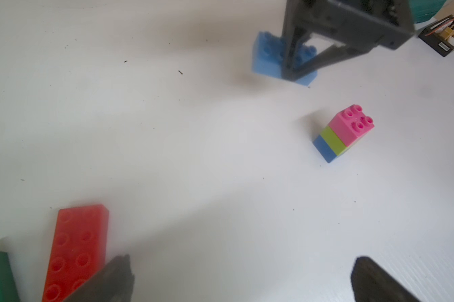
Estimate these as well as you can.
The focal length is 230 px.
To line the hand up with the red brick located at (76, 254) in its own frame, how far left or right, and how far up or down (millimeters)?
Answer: 124mm to the left / 61mm down
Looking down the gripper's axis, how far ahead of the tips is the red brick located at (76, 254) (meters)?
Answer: 0.052m
